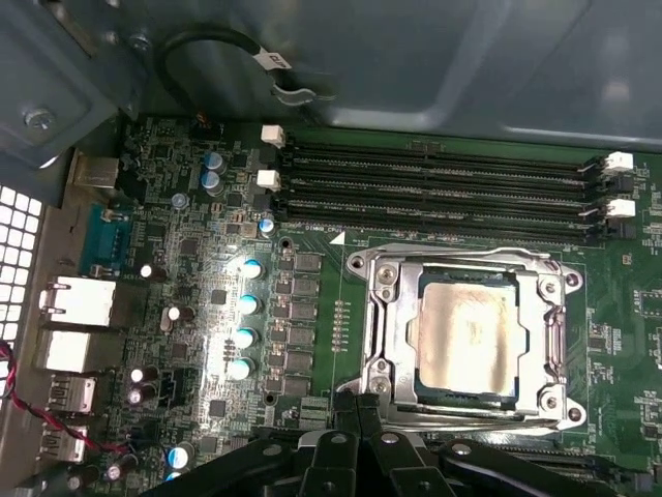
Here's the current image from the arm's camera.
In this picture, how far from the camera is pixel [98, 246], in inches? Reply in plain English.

In this image, the depth of pixel [98, 246] is roughly 6.8 inches.

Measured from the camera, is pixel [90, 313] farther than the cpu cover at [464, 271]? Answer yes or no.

no

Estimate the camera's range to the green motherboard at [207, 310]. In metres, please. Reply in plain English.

The camera is separated from the green motherboard at [207, 310] by 0.177 metres.

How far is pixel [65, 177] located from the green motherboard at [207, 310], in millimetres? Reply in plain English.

Straight-line distance, pixel [65, 177] to the green motherboard at [207, 310]: 76 millimetres.

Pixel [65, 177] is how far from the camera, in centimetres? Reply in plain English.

Pixel [65, 177] sits 15.7 centimetres from the camera.

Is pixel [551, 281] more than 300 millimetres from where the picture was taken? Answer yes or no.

no

